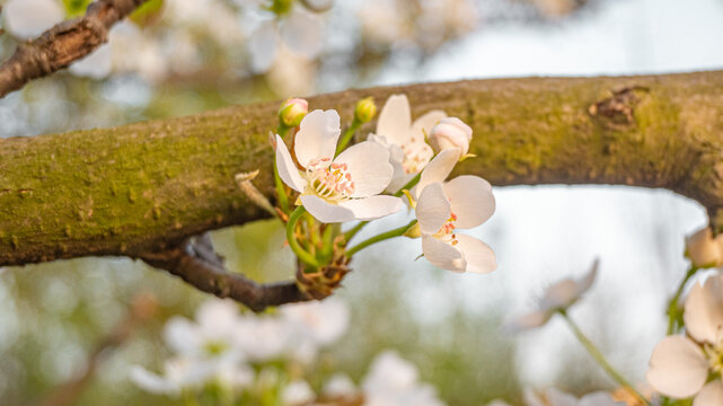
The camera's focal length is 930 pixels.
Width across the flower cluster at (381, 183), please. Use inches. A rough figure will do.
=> roughly 2 in
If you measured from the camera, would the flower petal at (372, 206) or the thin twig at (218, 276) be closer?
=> the flower petal
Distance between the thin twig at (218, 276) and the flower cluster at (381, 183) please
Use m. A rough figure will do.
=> roughly 0.07 m
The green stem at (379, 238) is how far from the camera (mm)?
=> roughly 237 mm
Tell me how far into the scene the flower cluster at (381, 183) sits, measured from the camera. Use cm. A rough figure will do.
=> roughly 22 cm
